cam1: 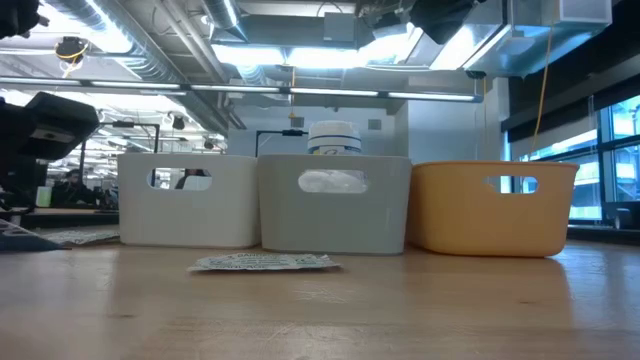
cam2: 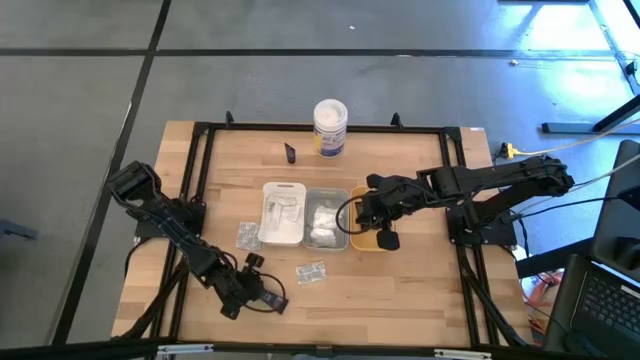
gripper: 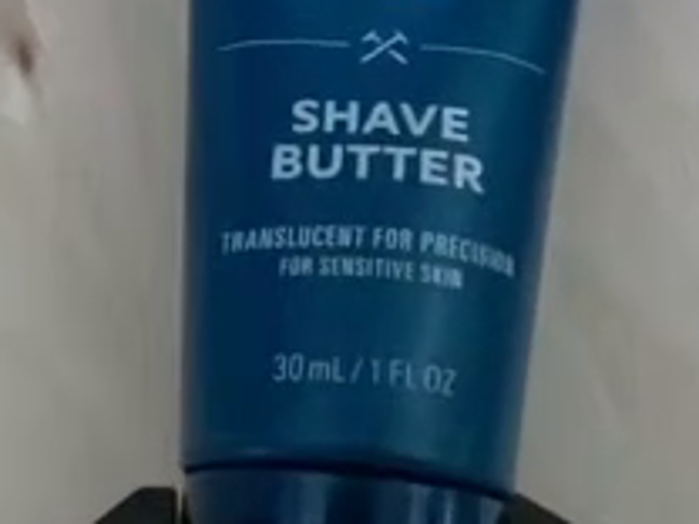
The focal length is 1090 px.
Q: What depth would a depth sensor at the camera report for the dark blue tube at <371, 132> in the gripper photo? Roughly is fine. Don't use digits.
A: Four inches.
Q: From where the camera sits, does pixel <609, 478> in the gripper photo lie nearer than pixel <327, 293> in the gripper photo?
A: No.
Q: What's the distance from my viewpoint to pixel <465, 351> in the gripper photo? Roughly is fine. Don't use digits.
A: Four inches.
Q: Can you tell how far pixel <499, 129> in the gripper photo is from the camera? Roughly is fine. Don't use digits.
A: Four inches.
